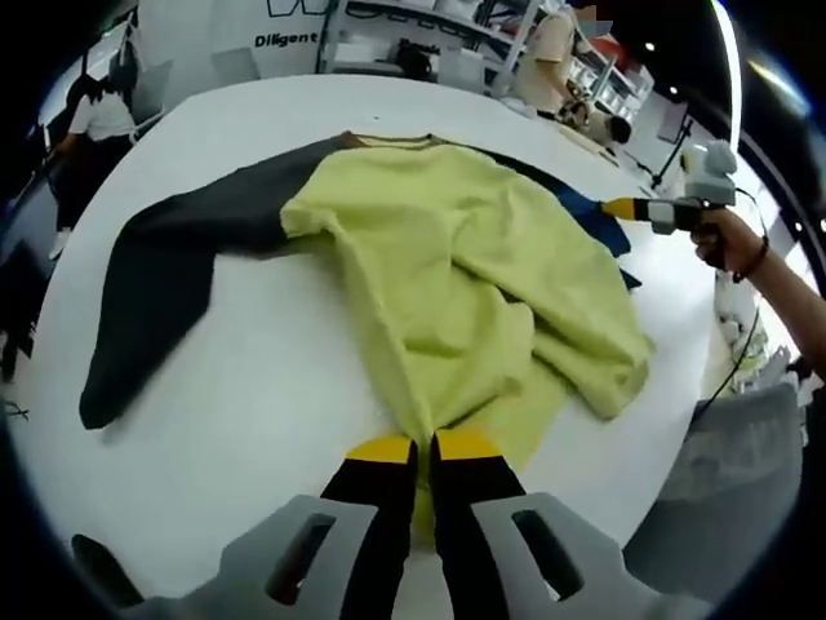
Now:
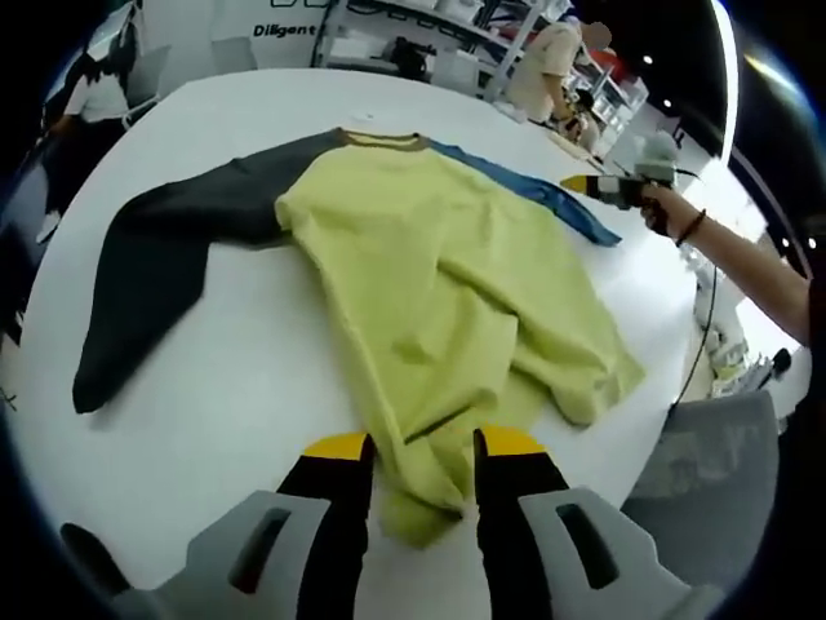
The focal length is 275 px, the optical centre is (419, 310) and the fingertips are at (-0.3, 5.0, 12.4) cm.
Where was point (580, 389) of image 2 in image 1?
[603, 381]
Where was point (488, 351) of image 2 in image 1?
[510, 347]
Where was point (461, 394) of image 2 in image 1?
[486, 386]
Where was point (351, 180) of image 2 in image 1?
[363, 182]
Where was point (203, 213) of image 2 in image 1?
[208, 224]
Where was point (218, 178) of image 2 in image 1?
[223, 188]
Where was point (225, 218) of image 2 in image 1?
[230, 228]
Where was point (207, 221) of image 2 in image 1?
[212, 232]
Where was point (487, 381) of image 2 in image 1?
[511, 374]
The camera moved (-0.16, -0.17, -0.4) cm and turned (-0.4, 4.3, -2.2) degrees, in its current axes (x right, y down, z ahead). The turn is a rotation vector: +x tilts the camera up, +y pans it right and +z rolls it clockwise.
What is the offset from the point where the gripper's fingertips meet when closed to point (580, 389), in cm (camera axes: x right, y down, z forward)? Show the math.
In image 1: (603, 381)
Lens distortion: too large to triangulate
Depth by eye ≈ 17.1 cm
Right of the camera ≈ 11.9 cm
Down from the camera ≈ 5.8 cm
Offset = (right, down, depth) - fingertips = (11.9, 5.8, 17.1) - (-0.3, 5.0, 12.4) = (12.2, 0.8, 4.7) cm
Between the fingers? no
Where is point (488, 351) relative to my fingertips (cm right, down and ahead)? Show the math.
In image 1: (510, 347)
Lens distortion: small
Without the rotation = (510, 347) rotated by (0.4, -4.3, 2.2) degrees = (486, 347)
Shift in y = 347 - 351 = -4 px, too small to triangulate
Depth by eye ≈ 16.6 cm
Right of the camera ≈ 4.3 cm
Down from the camera ≈ 2.6 cm
Offset = (right, down, depth) - fingertips = (4.3, 2.6, 16.6) - (-0.3, 5.0, 12.4) = (4.6, -2.4, 4.2) cm
Between the fingers? no
